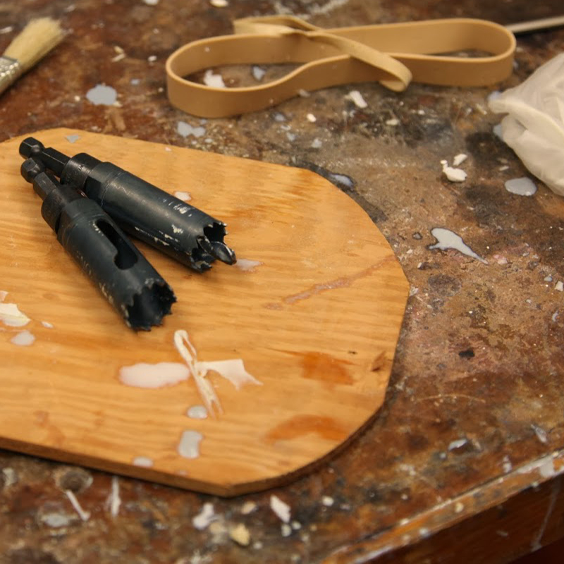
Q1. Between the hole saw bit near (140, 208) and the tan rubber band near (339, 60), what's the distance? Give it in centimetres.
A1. about 18 centimetres

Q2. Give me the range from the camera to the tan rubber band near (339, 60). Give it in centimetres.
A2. about 77 centimetres

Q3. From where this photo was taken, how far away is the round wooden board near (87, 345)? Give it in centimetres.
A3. about 62 centimetres

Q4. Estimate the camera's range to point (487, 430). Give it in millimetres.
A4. about 605 millimetres

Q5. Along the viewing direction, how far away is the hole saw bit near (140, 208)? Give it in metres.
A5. about 0.65 metres

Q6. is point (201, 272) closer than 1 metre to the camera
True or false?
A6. true

